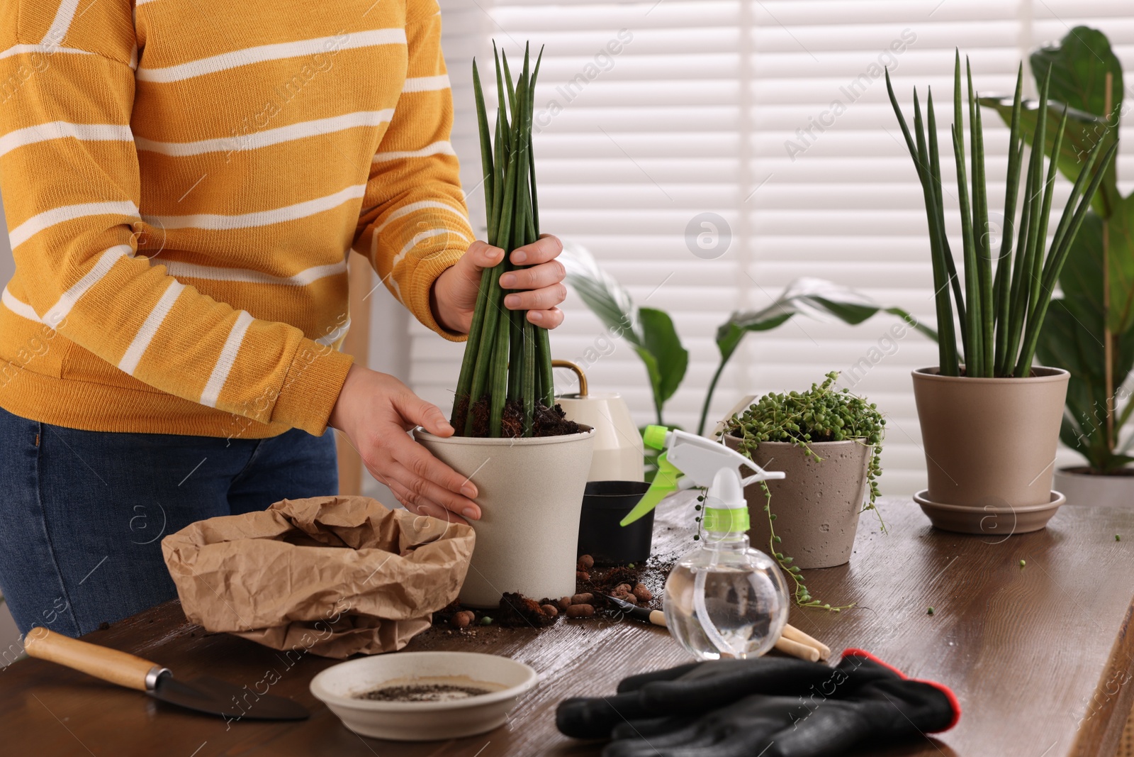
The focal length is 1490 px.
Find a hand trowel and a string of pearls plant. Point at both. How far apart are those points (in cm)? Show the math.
Hand trowel: at (160, 679), depth ≈ 128.6 cm
String of pearls plant: at (808, 431), depth ≈ 168.5 cm
Offset across the image ≈ 65.5 cm
Depth offset = 168.5 − 128.6 = 39.9 cm
Straight-line distance = √(offset across the image² + depth offset²) = √(65.5² + 39.9²) = 76.7 cm
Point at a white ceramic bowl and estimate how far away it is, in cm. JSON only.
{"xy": [422, 713], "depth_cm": 118.2}
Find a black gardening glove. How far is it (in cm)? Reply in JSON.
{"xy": [687, 692], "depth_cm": 117.2}
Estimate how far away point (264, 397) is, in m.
1.59
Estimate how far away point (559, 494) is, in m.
1.53
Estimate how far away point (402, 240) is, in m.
1.98
